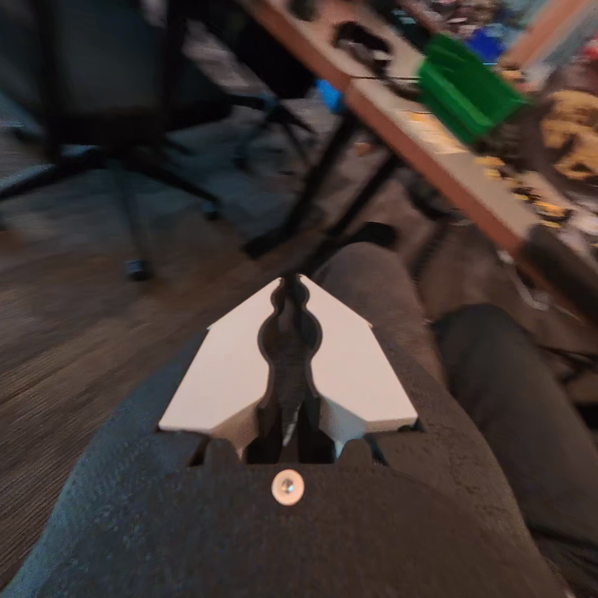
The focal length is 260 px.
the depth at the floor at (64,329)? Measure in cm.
about 67.3 cm
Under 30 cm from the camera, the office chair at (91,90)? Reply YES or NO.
NO
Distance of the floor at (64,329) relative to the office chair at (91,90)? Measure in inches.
about 21.6 in
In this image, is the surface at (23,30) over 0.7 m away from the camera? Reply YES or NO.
NO
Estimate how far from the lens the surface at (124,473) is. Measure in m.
about 0.054 m
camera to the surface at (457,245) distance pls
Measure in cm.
about 193.6 cm
